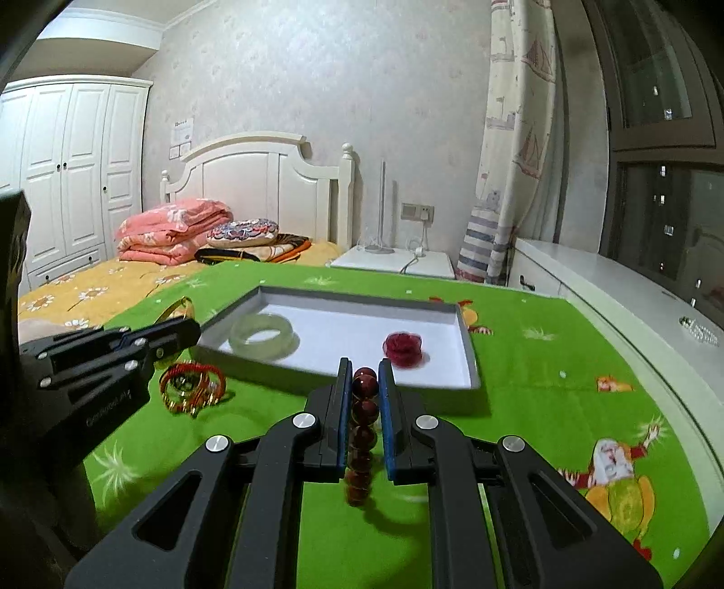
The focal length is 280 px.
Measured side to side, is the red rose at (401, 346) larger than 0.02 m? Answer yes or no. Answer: Yes
